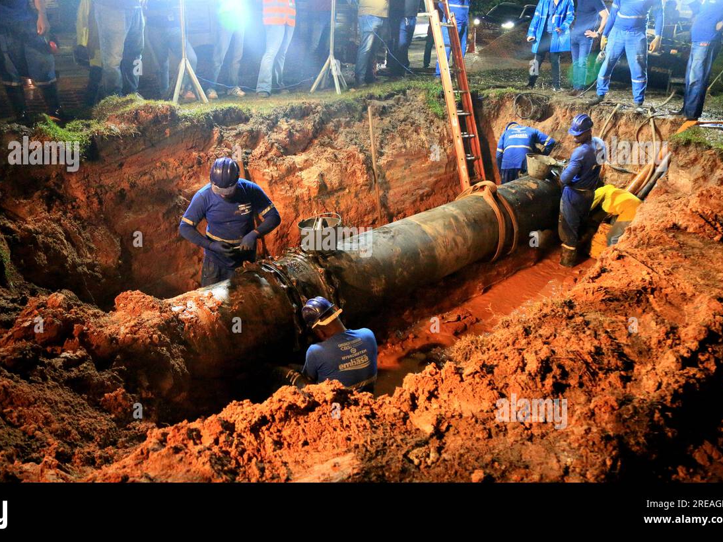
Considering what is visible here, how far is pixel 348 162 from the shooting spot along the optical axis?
737 centimetres

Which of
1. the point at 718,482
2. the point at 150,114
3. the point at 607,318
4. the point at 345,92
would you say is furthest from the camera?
the point at 345,92

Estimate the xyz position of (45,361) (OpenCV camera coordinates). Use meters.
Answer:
(-2.10, 0.60, 3.06)

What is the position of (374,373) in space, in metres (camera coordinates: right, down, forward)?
(0.10, 0.83, 3.85)

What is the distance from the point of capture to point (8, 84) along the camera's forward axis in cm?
578

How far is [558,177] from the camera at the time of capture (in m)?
7.15

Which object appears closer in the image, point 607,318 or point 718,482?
point 718,482

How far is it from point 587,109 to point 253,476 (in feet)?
28.2

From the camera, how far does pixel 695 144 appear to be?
7.00 m

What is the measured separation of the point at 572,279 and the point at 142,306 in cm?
565

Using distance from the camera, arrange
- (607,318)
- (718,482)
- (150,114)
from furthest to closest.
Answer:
(150,114) → (607,318) → (718,482)

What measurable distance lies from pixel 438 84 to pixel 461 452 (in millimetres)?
8193

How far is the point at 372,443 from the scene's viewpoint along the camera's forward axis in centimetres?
237

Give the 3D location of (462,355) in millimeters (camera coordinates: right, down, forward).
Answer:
(827, 697, 3975)

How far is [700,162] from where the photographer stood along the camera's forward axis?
6.82 m

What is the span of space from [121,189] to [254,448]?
15.1 ft

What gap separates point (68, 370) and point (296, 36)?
8474 millimetres

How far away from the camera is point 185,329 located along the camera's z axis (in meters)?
3.69

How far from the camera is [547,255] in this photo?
7509 mm

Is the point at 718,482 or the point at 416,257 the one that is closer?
the point at 718,482

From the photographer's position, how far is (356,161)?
7416 millimetres

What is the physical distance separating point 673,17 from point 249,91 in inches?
396

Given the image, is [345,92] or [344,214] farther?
[345,92]
